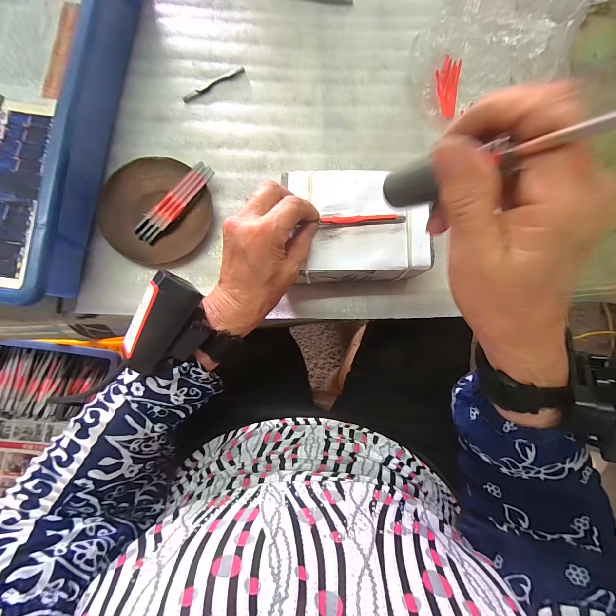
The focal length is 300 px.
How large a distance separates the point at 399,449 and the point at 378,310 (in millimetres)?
147

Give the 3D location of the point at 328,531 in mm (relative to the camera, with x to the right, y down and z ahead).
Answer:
(13, 141, 192)

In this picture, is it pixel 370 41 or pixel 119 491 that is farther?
pixel 370 41

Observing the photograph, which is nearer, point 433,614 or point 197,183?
point 433,614

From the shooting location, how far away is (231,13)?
37.0 centimetres

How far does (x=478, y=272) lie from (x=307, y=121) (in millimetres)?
310

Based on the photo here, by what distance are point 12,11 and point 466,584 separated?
0.681 meters

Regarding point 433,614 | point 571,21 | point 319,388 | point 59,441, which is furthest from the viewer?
point 319,388

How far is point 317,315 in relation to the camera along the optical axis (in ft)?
1.099

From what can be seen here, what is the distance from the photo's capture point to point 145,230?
0.325 meters

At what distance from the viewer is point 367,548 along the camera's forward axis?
0.184m

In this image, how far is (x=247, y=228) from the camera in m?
0.219

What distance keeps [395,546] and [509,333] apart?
0.481ft

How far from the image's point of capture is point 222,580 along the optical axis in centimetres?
15.8

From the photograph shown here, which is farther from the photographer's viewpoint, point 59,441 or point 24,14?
point 24,14

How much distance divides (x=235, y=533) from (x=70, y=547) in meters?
0.111

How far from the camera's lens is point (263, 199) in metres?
0.240

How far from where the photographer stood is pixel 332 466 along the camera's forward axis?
0.274 meters

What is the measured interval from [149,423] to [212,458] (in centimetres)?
8.8

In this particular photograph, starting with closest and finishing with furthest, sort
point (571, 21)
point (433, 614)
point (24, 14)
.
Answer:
point (433, 614), point (571, 21), point (24, 14)

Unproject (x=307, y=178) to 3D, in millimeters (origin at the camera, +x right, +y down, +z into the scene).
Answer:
(-1, -124, 289)

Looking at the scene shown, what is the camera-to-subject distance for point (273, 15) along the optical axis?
0.370 m

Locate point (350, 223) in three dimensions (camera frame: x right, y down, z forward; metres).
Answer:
(0.039, -0.078, 0.281)
